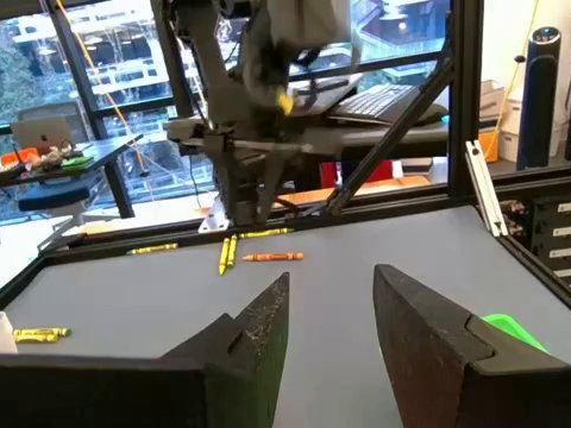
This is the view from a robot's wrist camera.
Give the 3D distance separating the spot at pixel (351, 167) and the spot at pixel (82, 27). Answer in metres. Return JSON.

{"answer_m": 3.02}

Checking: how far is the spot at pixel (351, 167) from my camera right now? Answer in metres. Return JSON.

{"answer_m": 0.93}

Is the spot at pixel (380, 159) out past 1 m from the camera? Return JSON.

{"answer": false}

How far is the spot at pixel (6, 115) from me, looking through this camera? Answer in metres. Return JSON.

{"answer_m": 3.15}

